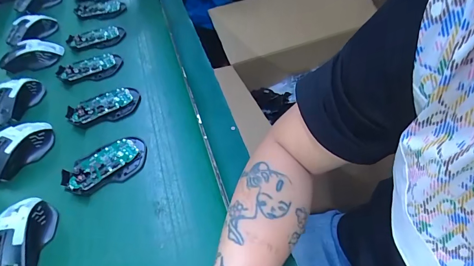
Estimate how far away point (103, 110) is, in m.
0.514
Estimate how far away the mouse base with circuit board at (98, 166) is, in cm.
44.4
